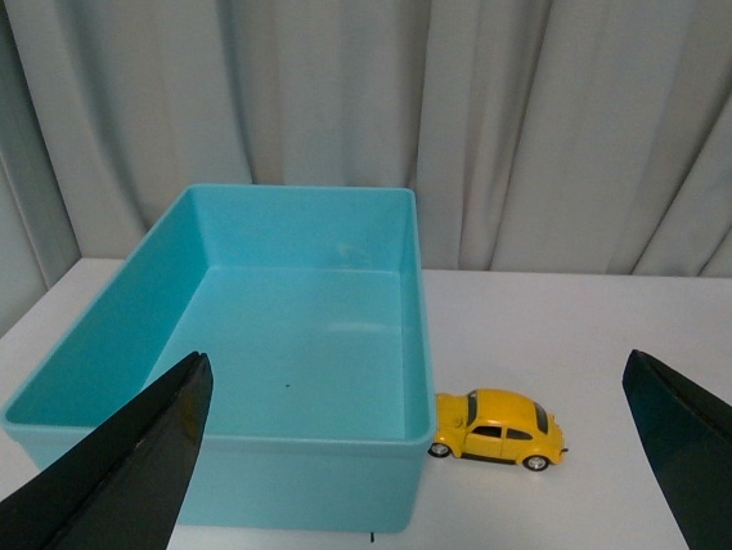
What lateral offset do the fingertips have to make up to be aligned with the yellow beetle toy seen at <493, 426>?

Right 8.2 centimetres

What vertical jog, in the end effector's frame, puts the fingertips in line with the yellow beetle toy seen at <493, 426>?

Down 21.7 centimetres

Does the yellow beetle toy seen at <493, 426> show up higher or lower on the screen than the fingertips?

Lower

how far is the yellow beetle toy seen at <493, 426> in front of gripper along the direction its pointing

16.9 centimetres

